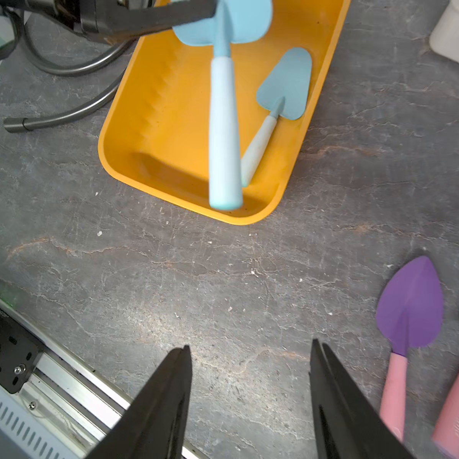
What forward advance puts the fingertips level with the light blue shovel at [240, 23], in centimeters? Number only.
17.1
